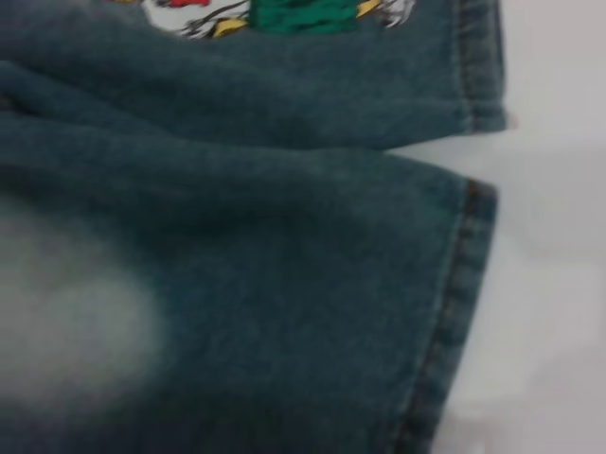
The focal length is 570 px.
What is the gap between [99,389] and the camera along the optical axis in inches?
9.61

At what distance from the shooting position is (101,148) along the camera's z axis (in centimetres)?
26.5

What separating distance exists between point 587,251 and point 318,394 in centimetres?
13.1

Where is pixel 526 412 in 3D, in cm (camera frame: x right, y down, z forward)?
(8.8, 7.5, 23.3)

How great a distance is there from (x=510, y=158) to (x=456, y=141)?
2.5cm

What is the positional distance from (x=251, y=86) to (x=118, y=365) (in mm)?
144

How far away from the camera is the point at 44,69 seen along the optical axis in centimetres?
29.6

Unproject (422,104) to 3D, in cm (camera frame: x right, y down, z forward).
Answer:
(5.3, -5.8, 27.0)

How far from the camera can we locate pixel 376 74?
27.8 cm

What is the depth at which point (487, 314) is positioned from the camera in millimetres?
245

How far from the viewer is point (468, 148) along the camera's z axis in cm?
26.6

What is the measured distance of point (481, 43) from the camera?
0.277 meters

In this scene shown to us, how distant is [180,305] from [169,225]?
3.9 centimetres

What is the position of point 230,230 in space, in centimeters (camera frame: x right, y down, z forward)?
(-3.6, 0.1, 26.3)

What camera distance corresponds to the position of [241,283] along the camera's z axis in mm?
254

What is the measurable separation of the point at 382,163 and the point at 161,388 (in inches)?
5.41

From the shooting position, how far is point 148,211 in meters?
0.265

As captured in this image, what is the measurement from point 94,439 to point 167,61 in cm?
18.0
